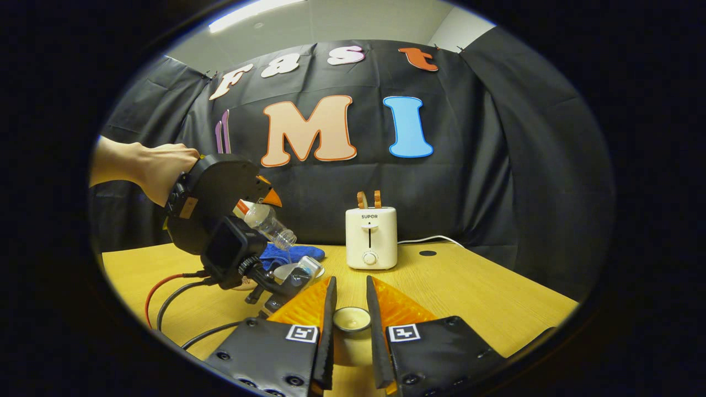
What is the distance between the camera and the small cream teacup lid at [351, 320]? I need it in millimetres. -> 88 mm
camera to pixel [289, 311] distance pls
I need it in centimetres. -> 8 cm
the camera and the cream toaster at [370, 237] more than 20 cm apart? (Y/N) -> Y
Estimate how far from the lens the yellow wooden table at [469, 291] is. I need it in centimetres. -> 23 cm
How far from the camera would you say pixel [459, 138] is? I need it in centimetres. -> 56 cm
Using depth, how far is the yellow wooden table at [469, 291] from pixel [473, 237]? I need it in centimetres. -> 45 cm
